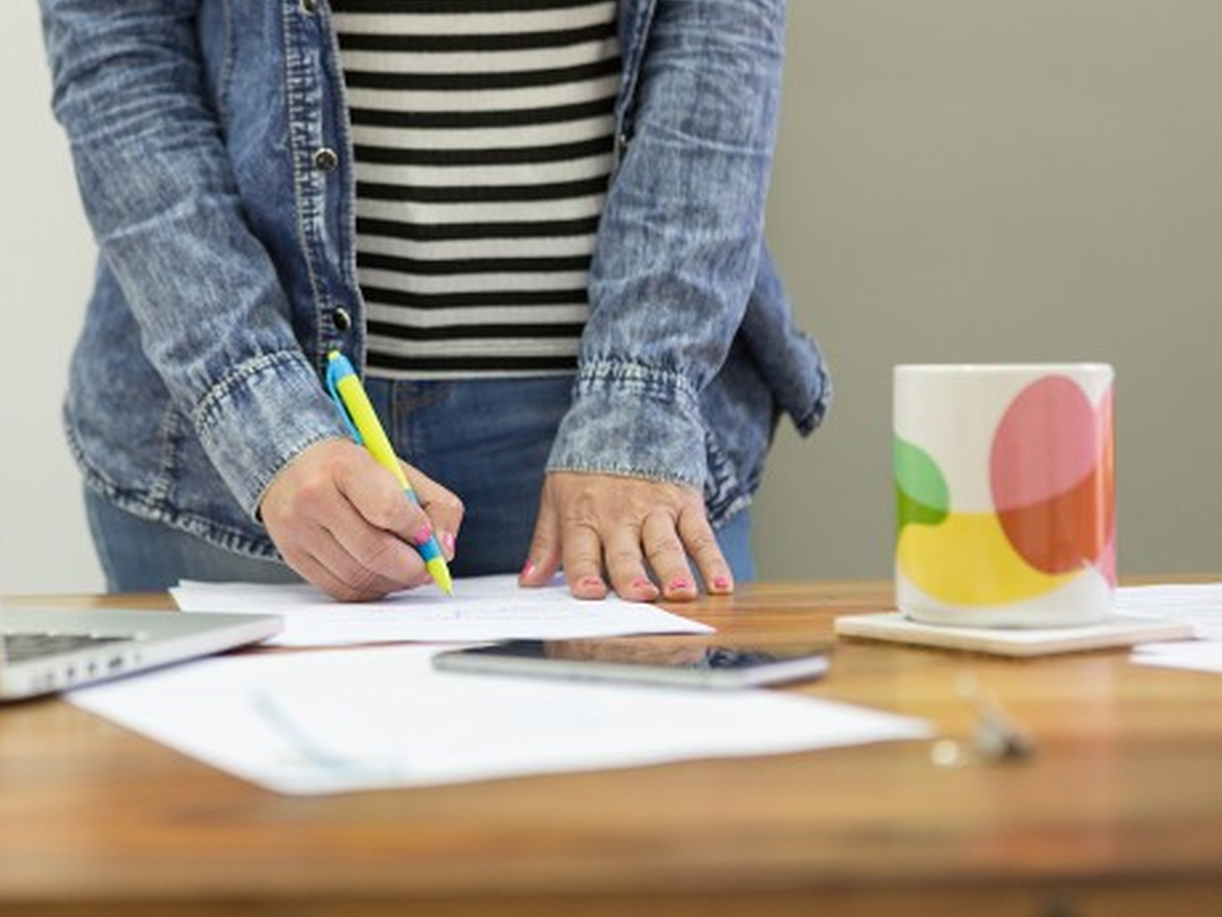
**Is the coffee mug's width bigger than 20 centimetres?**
Nope

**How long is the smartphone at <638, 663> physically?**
13 centimetres

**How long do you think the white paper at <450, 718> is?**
27 centimetres

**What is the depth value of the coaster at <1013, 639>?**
114 centimetres

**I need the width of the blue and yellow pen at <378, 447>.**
1 centimetre

